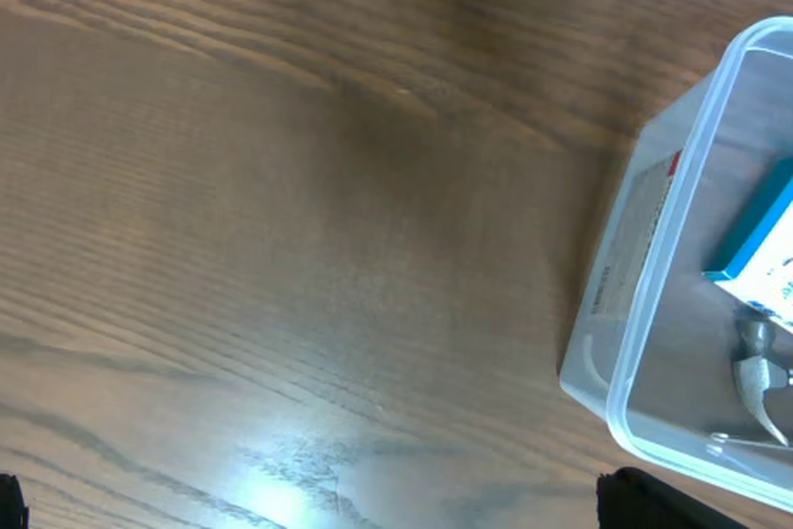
- fingertip-to-hammer @ 762,376 lateral offset: 24.1 cm to the right
- remaining stroke from the gripper tips to the container @ 785,101: 23.8 cm
- jaw alignment to the container @ 785,101: 23.9 cm to the right, 3.7 cm up
- the hammer @ 762,376 depth value: 31.0 cm
